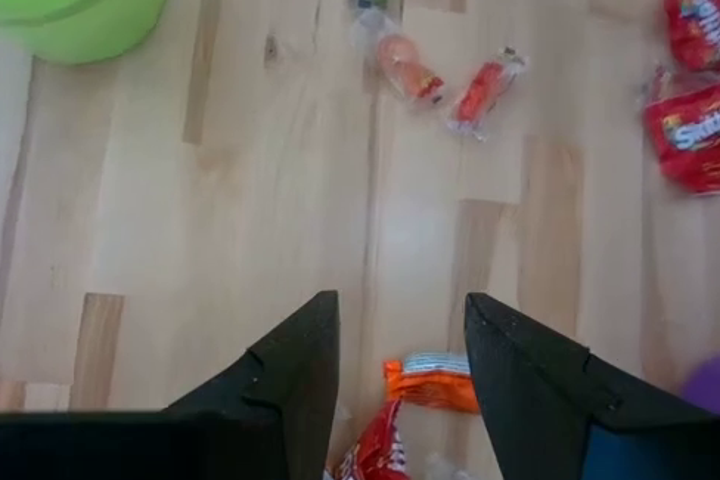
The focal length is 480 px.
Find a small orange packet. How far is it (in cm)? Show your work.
Location: (427, 378)
Opposite edges: (431, 353), (431, 406)
Size in pixels = 406 - 353 = 53 px
True size: about 3.3 cm
Distance = focal length * true size / size in pixels = 480 * 3.3 / 53 = 29.9 cm
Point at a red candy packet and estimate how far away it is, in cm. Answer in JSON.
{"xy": [703, 121], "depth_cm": 32.1}
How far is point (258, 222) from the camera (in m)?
0.295
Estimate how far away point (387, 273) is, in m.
0.299
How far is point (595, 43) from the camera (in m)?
0.333
